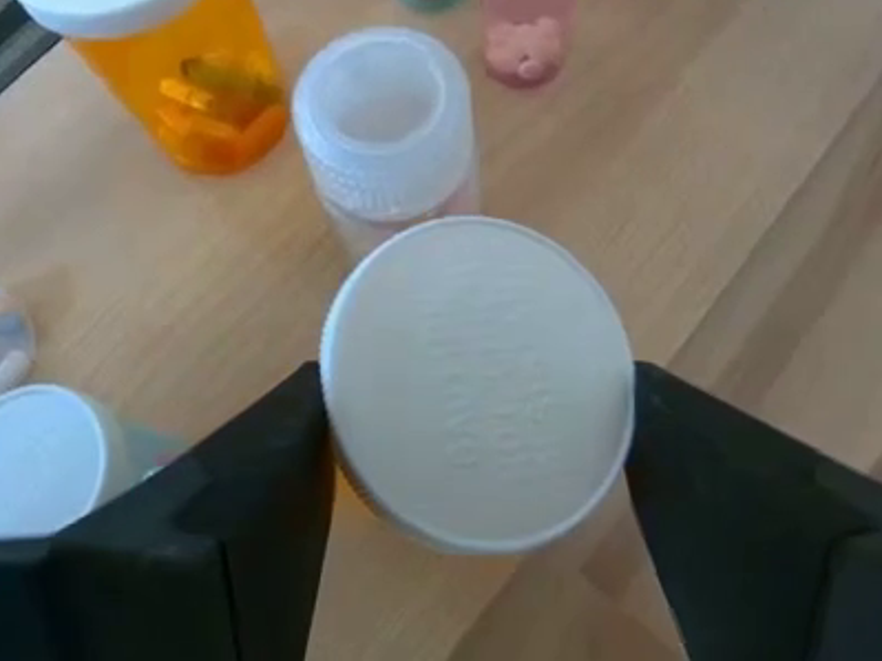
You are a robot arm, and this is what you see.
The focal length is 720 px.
In the frame, is the white cap at pixel (474, 385) to the right or to the left of the orange bottle?
Answer: right
Image-space vertical direction needed to move the orange bottle onto the white cap at pixel (474, 385): up or down?
Answer: down
